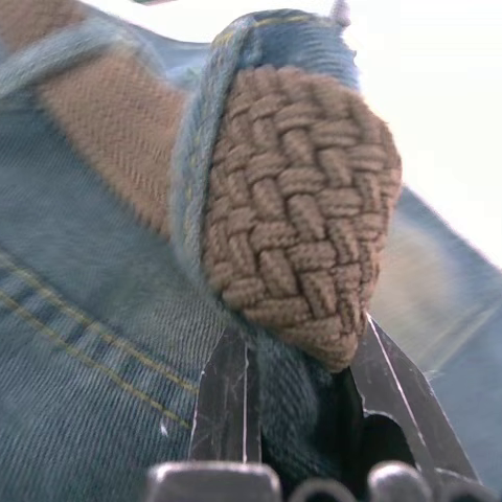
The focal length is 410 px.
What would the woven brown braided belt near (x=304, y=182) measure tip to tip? Around 4.2 centimetres long.
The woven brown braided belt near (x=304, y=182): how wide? That'd be about 3.0 centimetres.
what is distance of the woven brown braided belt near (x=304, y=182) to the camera I'd estimate 6.4 centimetres.
